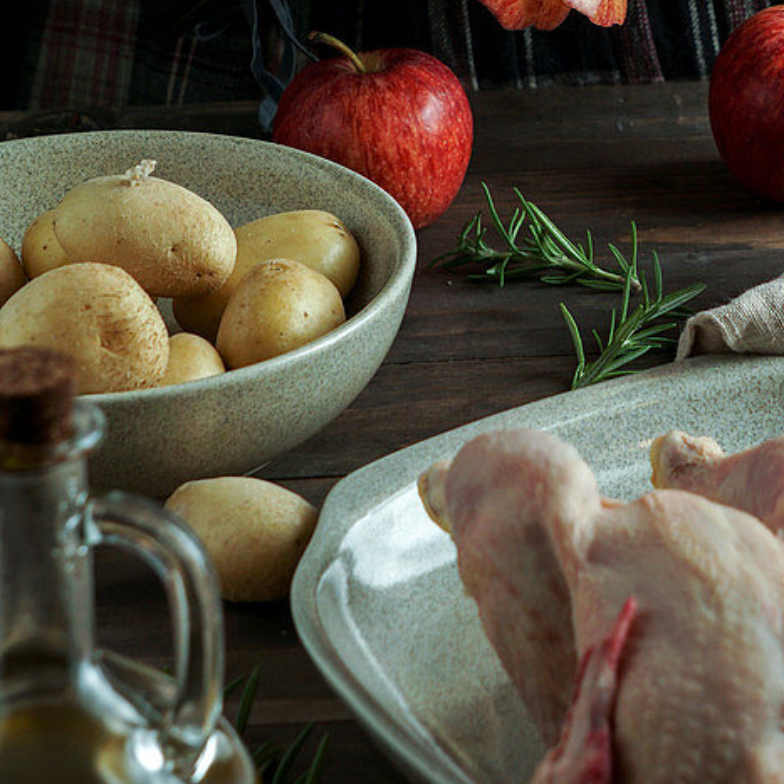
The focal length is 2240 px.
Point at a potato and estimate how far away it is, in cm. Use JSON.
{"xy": [279, 244], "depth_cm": 75.2}
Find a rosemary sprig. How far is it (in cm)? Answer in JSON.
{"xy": [576, 267], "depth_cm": 84.8}
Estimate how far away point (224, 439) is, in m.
0.67
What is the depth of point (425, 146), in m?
0.89
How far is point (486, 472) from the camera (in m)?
0.57
